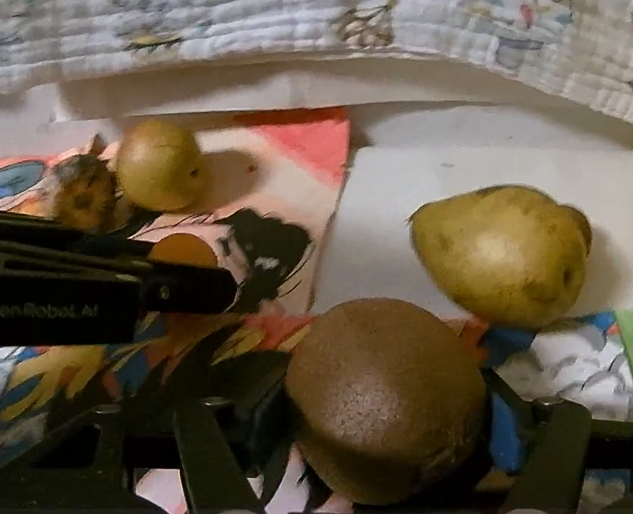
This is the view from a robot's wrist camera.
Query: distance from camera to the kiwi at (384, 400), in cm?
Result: 10.5 centimeters.
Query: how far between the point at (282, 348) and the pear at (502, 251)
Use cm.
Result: 9.2 centimeters.
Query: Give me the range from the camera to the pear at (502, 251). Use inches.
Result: 6.0 inches.
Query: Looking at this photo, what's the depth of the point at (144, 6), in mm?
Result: 251 millimeters.
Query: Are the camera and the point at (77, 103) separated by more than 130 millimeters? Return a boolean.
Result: True
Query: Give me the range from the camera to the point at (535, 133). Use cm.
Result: 27.4 centimeters.
